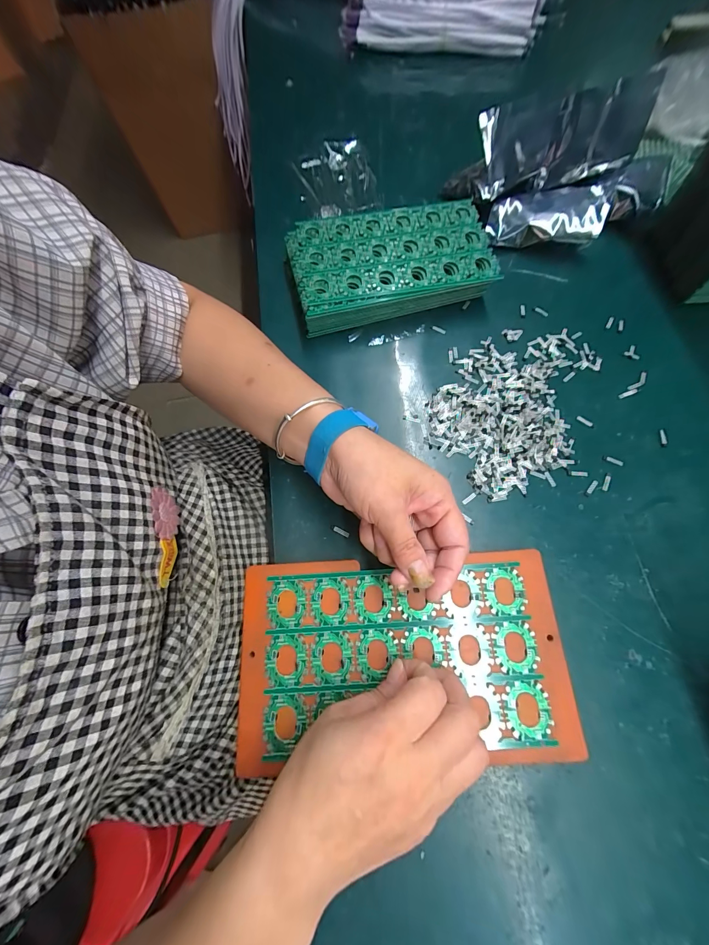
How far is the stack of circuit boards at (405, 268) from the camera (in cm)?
36.2
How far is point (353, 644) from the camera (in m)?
0.236
